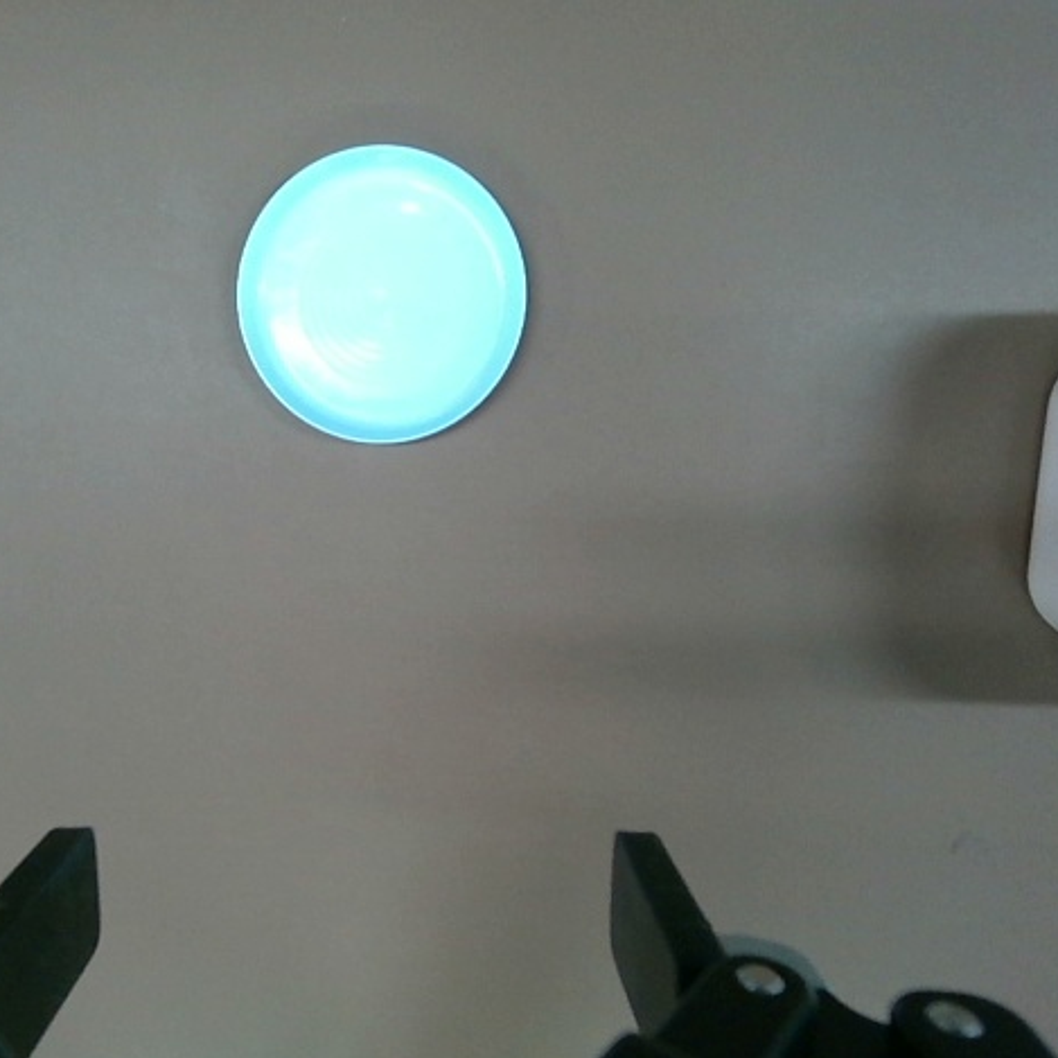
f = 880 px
- Give me the width of the light blue plate, please. (in centimetres) Just the number.
= 18.4
